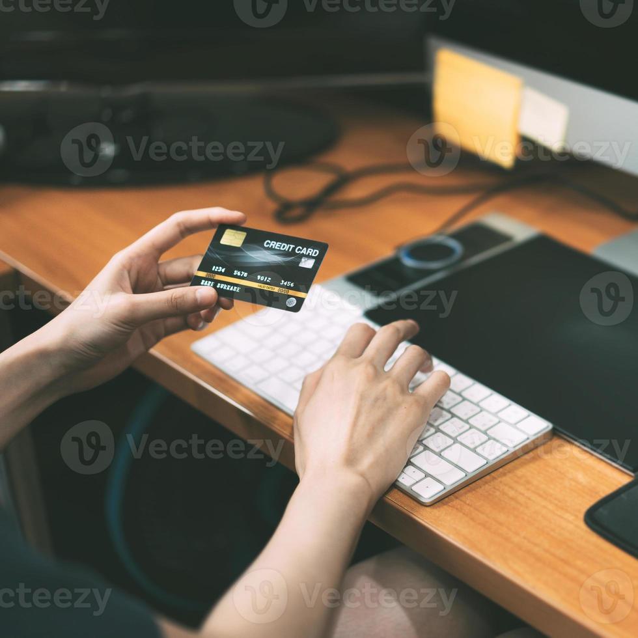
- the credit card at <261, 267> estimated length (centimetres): 8
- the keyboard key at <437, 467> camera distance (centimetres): 80
